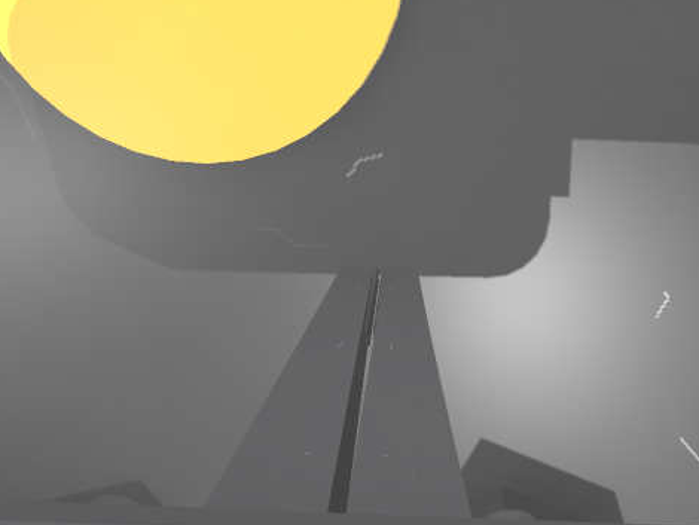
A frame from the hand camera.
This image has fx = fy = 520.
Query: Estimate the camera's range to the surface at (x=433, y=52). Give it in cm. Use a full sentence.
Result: In camera coordinates, the surface at (x=433, y=52) has a depth of 10.3 centimeters.
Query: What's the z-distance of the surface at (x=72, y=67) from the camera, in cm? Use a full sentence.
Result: The surface at (x=72, y=67) is at a depth of 11.2 centimeters.
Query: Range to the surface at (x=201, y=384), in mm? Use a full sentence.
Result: From the lens, the surface at (x=201, y=384) is about 144 millimeters away.
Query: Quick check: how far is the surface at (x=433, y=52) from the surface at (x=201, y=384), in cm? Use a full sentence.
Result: The distance of the surface at (x=433, y=52) from the surface at (x=201, y=384) is about 10.1 centimeters.
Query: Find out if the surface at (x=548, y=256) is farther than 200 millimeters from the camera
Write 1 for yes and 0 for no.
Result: 0
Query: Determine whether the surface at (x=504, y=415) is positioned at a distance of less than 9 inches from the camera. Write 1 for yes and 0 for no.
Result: 1
